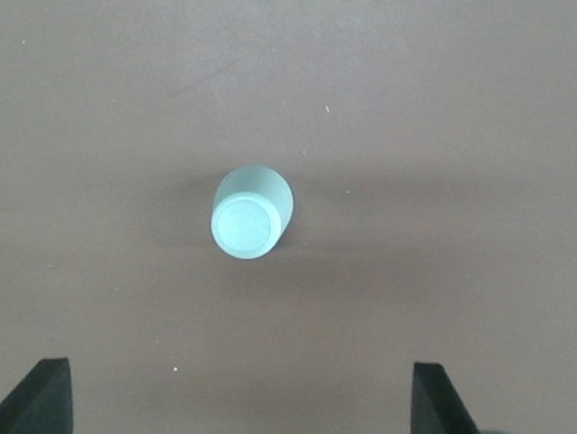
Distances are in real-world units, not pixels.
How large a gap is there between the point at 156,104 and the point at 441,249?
30.3 centimetres

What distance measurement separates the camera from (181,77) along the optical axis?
52.5 centimetres

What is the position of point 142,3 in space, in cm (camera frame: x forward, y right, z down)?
(50.9, -13.3, -19.4)

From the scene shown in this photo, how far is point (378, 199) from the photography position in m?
0.55

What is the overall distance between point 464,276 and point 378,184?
0.403ft

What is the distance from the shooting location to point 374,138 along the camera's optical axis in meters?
0.54

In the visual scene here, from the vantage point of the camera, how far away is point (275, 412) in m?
0.60

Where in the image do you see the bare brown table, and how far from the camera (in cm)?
(477, 29), 50.9 cm

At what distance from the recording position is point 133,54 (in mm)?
520

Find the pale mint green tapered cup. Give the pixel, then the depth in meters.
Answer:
[250, 213], 0.467 meters

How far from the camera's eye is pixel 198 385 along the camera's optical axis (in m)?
0.60

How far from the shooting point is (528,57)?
51.4 centimetres

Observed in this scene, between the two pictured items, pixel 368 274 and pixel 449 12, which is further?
pixel 368 274

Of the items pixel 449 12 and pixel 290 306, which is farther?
pixel 290 306

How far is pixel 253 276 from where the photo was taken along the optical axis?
0.57 m

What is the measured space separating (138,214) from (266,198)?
0.15 meters

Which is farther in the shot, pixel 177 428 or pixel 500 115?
pixel 177 428

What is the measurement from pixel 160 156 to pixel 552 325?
414 millimetres

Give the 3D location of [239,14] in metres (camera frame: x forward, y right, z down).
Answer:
(0.510, -0.044, -0.184)
